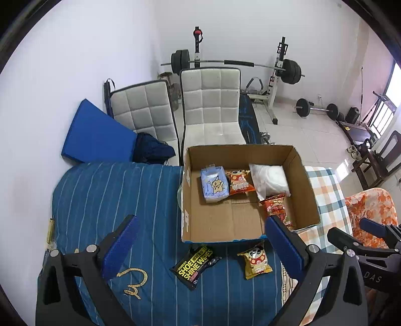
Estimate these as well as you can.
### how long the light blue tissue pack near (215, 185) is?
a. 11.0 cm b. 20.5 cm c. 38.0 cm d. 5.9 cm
a. 11.0 cm

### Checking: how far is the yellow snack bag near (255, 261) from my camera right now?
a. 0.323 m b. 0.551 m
a. 0.323 m

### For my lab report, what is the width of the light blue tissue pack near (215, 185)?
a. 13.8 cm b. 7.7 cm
b. 7.7 cm

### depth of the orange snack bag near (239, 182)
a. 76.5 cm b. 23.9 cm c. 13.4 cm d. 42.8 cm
d. 42.8 cm

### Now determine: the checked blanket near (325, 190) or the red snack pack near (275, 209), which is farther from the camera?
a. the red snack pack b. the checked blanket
b. the checked blanket

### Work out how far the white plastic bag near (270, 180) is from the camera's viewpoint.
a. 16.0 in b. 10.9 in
a. 16.0 in

